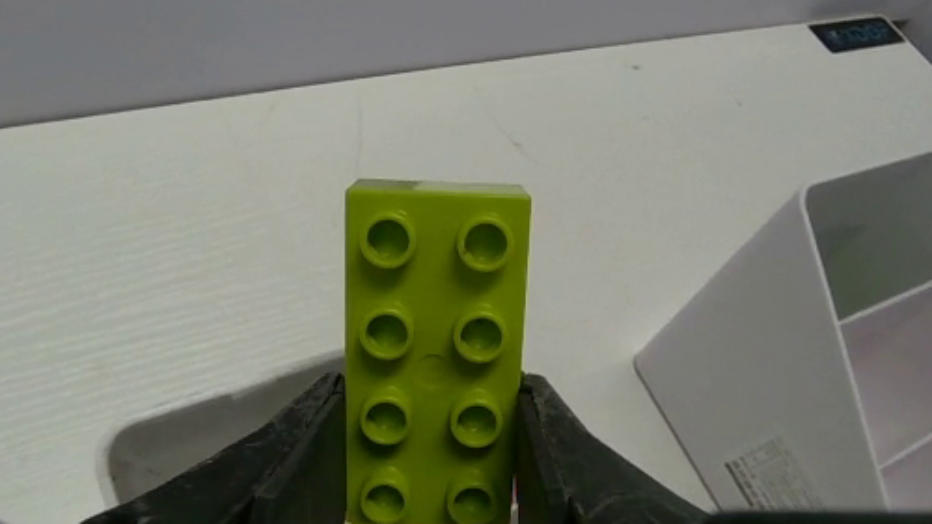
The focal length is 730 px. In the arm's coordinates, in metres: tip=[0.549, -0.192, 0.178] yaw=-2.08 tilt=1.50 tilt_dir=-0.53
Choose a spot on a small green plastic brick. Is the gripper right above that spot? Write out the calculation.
Small green plastic brick: pixel (433, 250)
Where the gripper would land: (433, 391)
Gap right in the image ≈ -0.009 m
Gap up in the image ≈ 0.010 m
Image right, in the arm's axes = (cos(yaw), sin(yaw)) = (cos(-2.08), sin(-2.08)) = (-0.487, -0.873)
Image up, in the arm's axes = (-sin(yaw), cos(yaw)) = (0.873, -0.487)
Move = gap right × image right + gap up × image up = -0.009 × (-0.487, -0.873) + 0.010 × (0.873, -0.487) = (0.013, 0.003) m
New position = tip + move = (0.549, -0.192) + (0.013, 0.003) = (0.562, -0.189) m
Length of the move = √(0.013² + 0.003²) = 0.013 m
Lined up (within 0.02 m)? 0.013 < 0.02, so yes
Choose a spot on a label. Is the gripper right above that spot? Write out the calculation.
Label: pixel (768, 478)
Where the gripper would land: (433, 391)
Gap right in the image ≈ 0.178 m
Gap up in the image ≈ 0.047 m (measured in the arm's xy plane; from this camera angle, the point appears below the landing spot)
Image right, in the arm's axes = (cos(yaw), sin(yaw)) = (cos(-2.08), sin(-2.08)) = (-0.487, -0.873)
Image up, in the arm's axes = (-sin(yaw), cos(yaw)) = (0.873, -0.487)
Move = gap right × image right + gap up × image up = 0.178 × (-0.487, -0.873) + 0.047 × (0.873, -0.487) = (-0.046, -0.178) m
New position = tip + move = (0.549, -0.192) + (-0.046, -0.178) = (0.503, -0.370) m
Length of the move = √((-0.046)² + (-0.178)²) = 0.184 m
Lined up (within 0.02 m)? 0.184 ≥ 0.02, so no
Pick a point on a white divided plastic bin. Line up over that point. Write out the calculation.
White divided plastic bin: pixel (828, 375)
Where the gripper would land: (433, 391)
Gap right in the image ≈ 0.165 m
Gap up in the image ≈ 0.062 m
Image right, in the arm's axes = (cos(yaw), sin(yaw)) = (cos(-2.08), sin(-2.08)) = (-0.487, -0.873)
Image up, in the arm's axes = (-sin(yaw), cos(yaw)) = (0.873, -0.487)
Move = gap right × image right + gap up × image up = 0.165 × (-0.487, -0.873) + 0.062 × (0.873, -0.487) = (-0.026, -0.174) m
New position = tip + move = (0.549, -0.192) + (-0.026, -0.174) = (0.523, -0.366) m
Length of the move = √((-0.026)² + (-0.174)²) = 0.176 m
Lined up already (within 0.02 m)? 0.176 ≥ 0.02, so no
